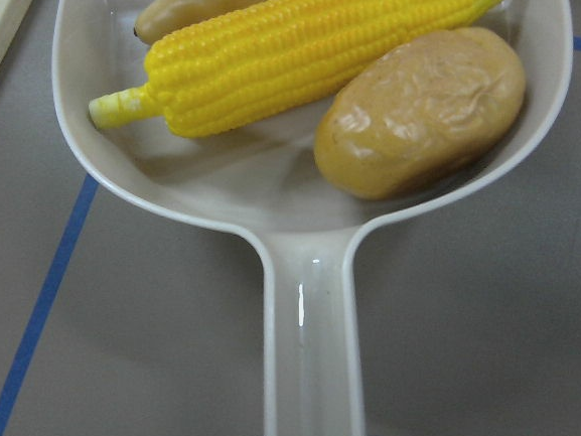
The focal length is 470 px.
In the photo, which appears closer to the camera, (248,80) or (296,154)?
(248,80)

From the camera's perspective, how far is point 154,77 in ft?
0.620

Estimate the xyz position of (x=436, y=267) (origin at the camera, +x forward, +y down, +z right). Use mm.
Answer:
(265, 28, 82)

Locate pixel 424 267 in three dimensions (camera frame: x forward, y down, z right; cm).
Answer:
(26.6, 2.8, 7.5)

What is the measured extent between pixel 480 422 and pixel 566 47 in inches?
7.09

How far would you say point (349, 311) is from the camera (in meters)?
0.146

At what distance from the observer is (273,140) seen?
0.226 m

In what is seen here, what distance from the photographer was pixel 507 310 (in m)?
0.256

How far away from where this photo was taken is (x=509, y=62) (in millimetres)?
180

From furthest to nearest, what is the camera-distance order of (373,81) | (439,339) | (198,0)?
1. (439,339)
2. (198,0)
3. (373,81)

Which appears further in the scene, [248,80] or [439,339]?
[439,339]

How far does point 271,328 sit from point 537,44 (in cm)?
15.9

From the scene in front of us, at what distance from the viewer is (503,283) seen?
26.1cm

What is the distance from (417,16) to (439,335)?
0.161 meters

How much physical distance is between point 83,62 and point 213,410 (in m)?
0.186

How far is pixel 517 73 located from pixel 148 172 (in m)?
0.161

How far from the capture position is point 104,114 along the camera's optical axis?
0.661 feet

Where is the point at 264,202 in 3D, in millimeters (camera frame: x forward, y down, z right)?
(216, -7, -12)

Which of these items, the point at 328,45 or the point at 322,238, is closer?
the point at 322,238

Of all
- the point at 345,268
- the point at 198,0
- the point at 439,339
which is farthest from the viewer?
the point at 439,339

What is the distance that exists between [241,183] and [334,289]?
87 mm

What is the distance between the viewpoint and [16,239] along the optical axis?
0.286m

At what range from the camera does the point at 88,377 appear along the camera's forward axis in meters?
0.259
